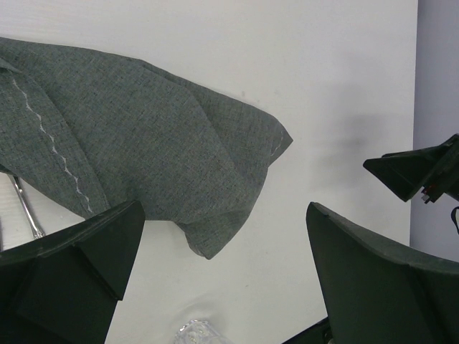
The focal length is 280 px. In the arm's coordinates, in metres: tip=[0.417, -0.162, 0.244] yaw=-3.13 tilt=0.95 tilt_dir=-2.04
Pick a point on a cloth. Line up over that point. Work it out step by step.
Cloth: pixel (102, 130)
Spot straight below the gripper: (127, 173)
Error right in the picture: about -0.026 m
Error up in the picture: about 0.048 m
Picture right, in the arm's axes = (cos(yaw), sin(yaw)) = (cos(-3.13), sin(-3.13)) = (-1.000, -0.012)
Picture up, in the arm's axes = (-sin(yaw), cos(yaw)) = (0.012, -1.000)
Move = error right * picture right + error up * picture up = -0.026 * (-1.000, -0.012) + 0.048 * (0.012, -1.000) = (0.027, -0.048) m
Goal = tip + move = (0.417, -0.162) + (0.027, -0.048) = (0.444, -0.210) m
Distance to move = sqrt(0.027^2 + (-0.048)^2) = 0.055 m
Lined up before the move (within 0.02 m)? 0.055 >= 0.02, so no
